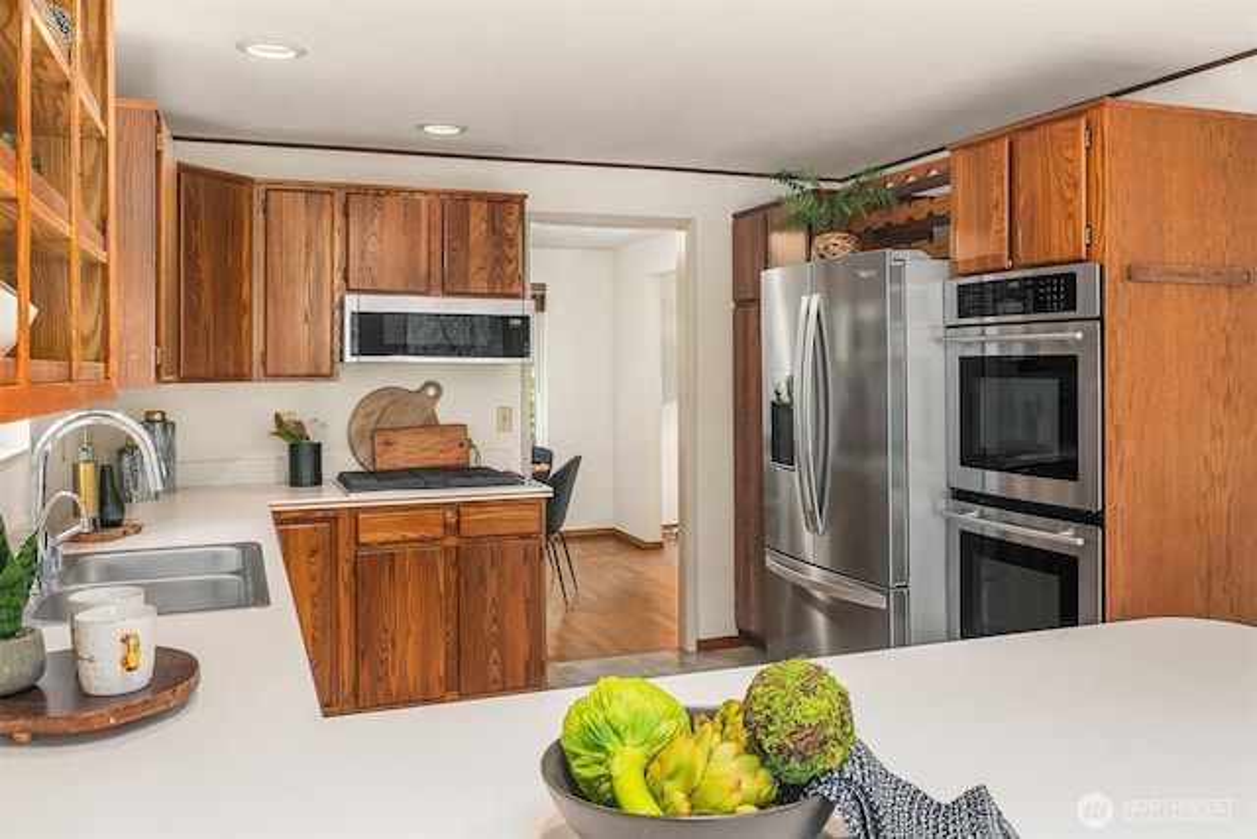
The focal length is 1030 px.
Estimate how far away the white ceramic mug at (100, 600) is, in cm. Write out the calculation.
Edges: (69, 624), (142, 589)
Real size ≈ 12.9 cm
Size in the image = sqrt((142 - 69)^2 + (624 - 589)^2) = 81 px
Distance from the camera = focal length * real size / size in the image = 1030 * 12.9 / 81 = 164.0 cm
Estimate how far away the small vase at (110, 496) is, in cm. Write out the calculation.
Edges: (110, 464), (112, 527)
Real size ≈ 19.9 cm
Size in the image = sqrt((112 - 110)^2 + (527 - 464)^2) = 63 px
Distance from the camera = focal length * real size / size in the image = 1030 * 19.9 / 63 = 325.3 cm
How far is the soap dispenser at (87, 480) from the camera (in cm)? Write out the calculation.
Edges: (85, 430), (88, 529)
Real size ≈ 31.5 cm
Size in the image = sqrt((88 - 85)^2 + (529 - 430)^2) = 99 px
Distance from the camera = focal length * real size / size in the image = 1030 * 31.5 / 99 = 327.7 cm
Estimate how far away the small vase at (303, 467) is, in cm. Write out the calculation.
Edges: (305, 441), (305, 487)
Real size ≈ 19.0 cm
Size in the image = 487 - 441 = 46 px
Distance from the camera = focal length * real size / size in the image = 1030 * 19.0 / 46 = 425.4 cm
